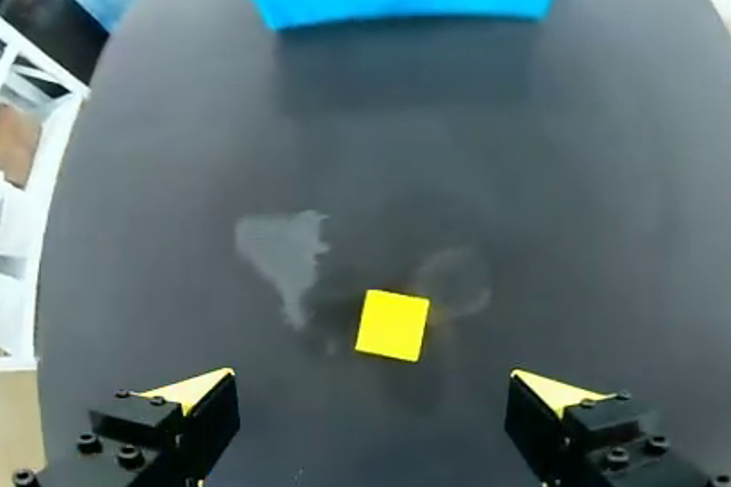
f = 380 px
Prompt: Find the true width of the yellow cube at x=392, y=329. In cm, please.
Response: 3.0 cm

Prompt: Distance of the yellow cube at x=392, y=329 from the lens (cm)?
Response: 17.5 cm

